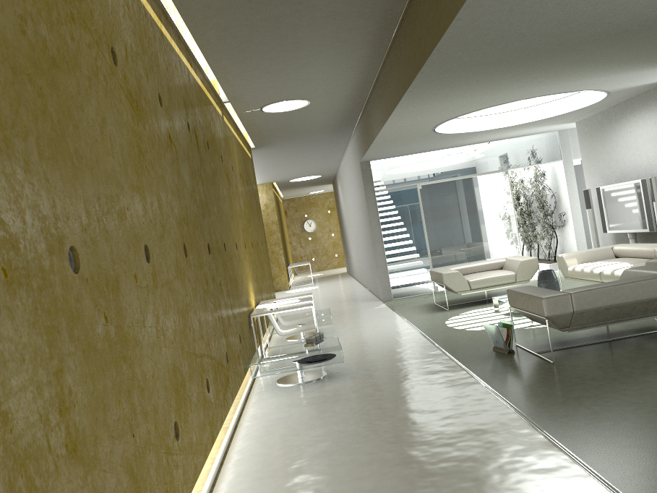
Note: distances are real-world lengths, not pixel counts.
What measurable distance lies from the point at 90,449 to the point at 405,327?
693 cm

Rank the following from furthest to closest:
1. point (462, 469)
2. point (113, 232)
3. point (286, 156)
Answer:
point (286, 156) → point (462, 469) → point (113, 232)

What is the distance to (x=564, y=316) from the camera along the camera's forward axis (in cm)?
550

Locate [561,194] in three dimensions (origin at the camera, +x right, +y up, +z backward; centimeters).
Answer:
(464, 103, -1270)

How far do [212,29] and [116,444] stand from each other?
13.3 ft

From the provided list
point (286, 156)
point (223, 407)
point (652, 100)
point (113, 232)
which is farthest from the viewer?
point (286, 156)

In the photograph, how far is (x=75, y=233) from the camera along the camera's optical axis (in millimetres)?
2266

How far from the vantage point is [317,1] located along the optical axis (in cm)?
521

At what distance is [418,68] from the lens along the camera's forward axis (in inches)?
223

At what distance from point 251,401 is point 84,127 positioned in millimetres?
3910

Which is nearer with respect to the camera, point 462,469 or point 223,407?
point 462,469

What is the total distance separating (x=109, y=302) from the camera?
2513mm

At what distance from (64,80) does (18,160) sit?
2.10 ft

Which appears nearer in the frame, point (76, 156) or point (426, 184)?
point (76, 156)

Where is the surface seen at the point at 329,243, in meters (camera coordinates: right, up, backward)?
(0.06, 0.11, -27.37)

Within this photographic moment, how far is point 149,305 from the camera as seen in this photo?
122 inches

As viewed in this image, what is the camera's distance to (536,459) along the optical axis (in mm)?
3511

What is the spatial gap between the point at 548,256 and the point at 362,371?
348 inches

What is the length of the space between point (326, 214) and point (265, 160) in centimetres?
1321

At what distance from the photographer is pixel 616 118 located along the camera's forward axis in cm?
1010

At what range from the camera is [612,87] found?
827 centimetres

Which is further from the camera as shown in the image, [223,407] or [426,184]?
[426,184]

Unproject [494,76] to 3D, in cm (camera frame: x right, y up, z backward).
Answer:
(167, 170, -642)
